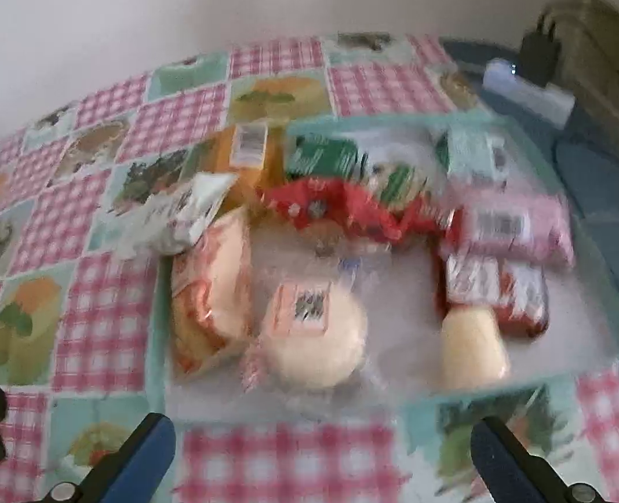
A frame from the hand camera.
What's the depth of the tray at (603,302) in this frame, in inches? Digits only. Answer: 7
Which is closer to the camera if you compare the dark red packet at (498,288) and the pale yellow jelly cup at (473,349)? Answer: pale yellow jelly cup
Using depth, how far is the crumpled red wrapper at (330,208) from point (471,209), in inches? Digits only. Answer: 4
